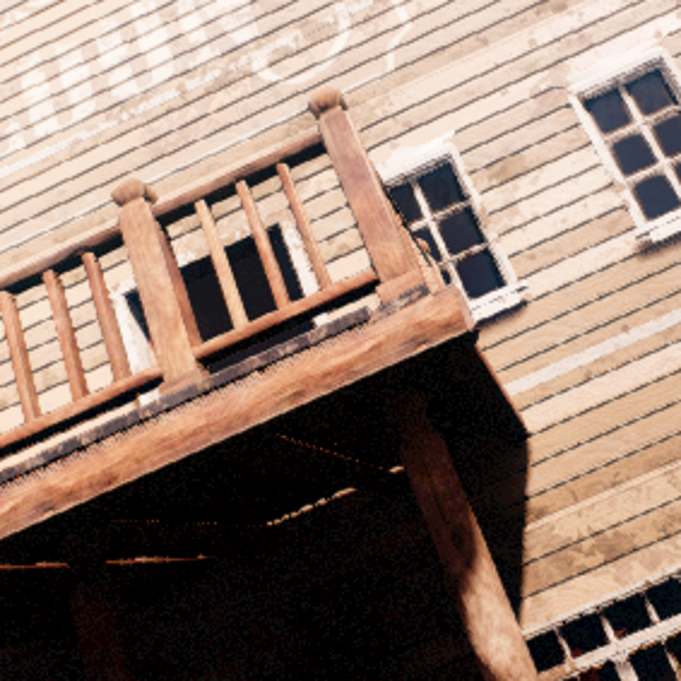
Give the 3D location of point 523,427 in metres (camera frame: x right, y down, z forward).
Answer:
(1.33, 0.62, 5.37)

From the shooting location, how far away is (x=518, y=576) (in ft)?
18.6

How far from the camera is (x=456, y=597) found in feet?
10.5

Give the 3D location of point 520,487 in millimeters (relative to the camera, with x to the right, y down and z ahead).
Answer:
(1411, 1125, 5810)

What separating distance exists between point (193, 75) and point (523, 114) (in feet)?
10.8

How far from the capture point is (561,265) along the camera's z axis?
6.12 metres

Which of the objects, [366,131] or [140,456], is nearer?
[140,456]

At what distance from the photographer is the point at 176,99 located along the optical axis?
770 centimetres

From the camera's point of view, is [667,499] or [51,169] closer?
[667,499]

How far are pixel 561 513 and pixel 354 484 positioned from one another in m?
1.73

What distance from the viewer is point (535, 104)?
6527mm

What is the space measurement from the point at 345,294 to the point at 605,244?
360cm

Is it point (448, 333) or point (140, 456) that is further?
point (140, 456)

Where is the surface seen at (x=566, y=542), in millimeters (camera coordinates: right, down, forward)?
(1708, 1505, 5603)

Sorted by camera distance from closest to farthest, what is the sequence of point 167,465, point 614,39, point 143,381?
point 167,465 < point 143,381 < point 614,39

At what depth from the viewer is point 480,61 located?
678 cm

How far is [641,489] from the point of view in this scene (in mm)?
5513

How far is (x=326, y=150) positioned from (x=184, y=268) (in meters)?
3.83

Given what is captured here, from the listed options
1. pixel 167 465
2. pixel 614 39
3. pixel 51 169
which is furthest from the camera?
pixel 51 169

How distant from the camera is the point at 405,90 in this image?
695cm

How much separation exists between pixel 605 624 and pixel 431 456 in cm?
303

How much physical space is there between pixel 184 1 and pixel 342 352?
6286 mm

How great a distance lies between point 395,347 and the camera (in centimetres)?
294
